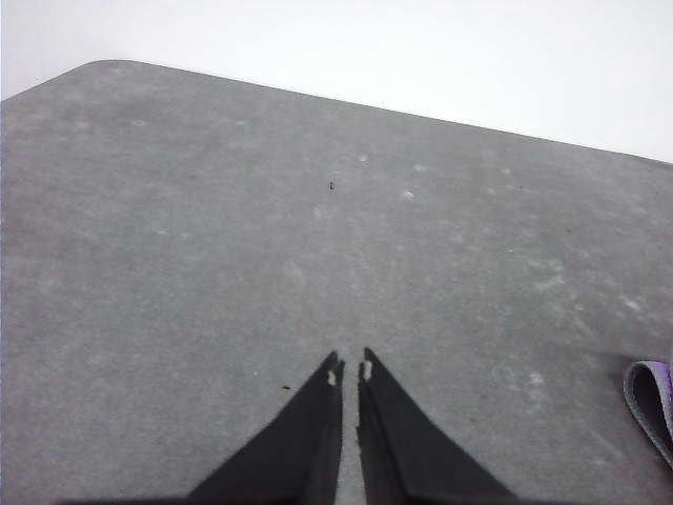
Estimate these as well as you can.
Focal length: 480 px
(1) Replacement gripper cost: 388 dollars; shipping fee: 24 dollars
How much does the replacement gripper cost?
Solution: 388 dollars
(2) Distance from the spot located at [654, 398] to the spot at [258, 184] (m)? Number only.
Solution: 0.339
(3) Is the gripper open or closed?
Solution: Nearly closed, with a small gap
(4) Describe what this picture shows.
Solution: A dark gripper points over a mostly bare, mottled grey surface, with a grey and purple folded item partly in view at the right edge and a pale background at the top.
